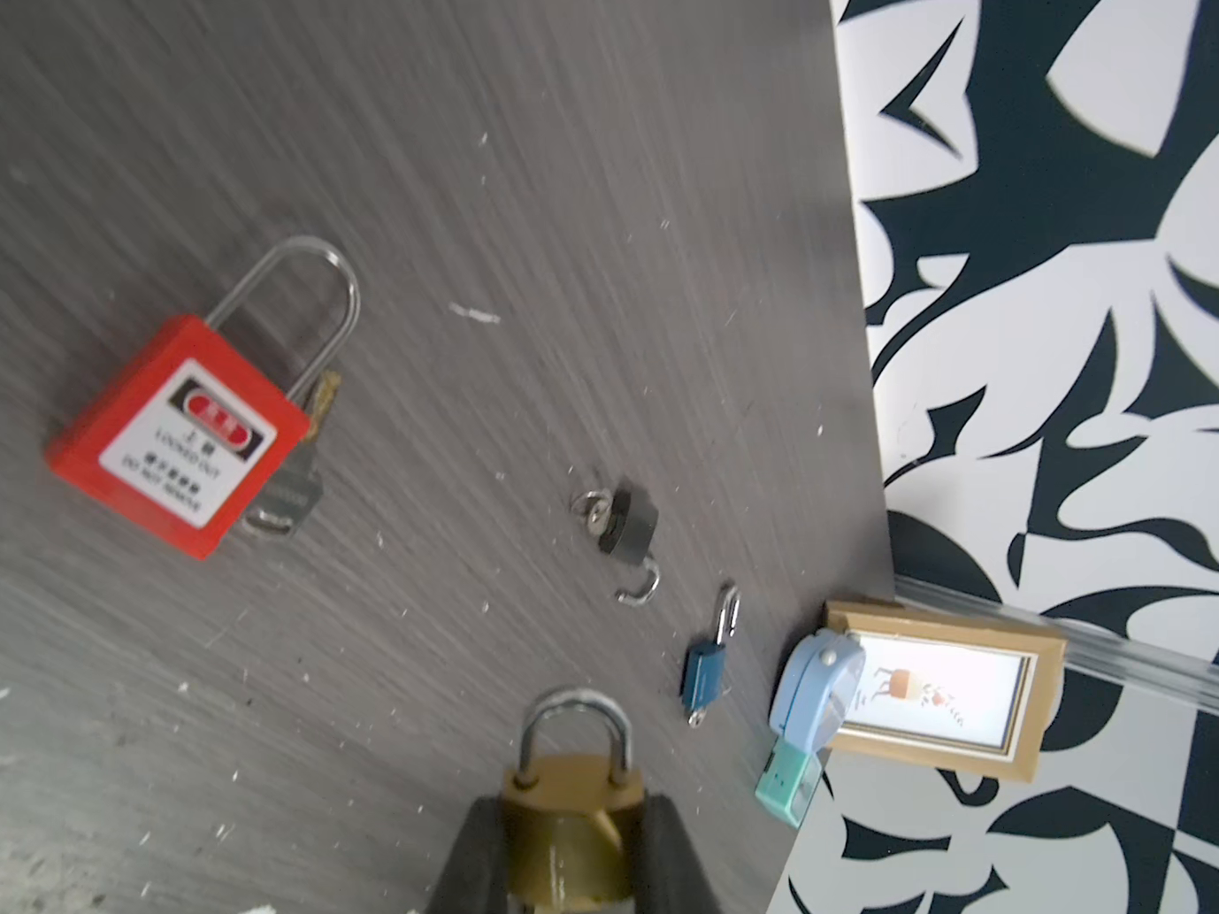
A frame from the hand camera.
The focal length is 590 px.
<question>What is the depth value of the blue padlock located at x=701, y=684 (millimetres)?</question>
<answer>391</answer>
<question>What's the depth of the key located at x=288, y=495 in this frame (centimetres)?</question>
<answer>18.6</answer>
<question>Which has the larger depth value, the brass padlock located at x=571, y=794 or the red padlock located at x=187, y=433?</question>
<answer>red padlock</answer>
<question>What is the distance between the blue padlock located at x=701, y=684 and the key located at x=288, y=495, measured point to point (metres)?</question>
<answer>0.294</answer>
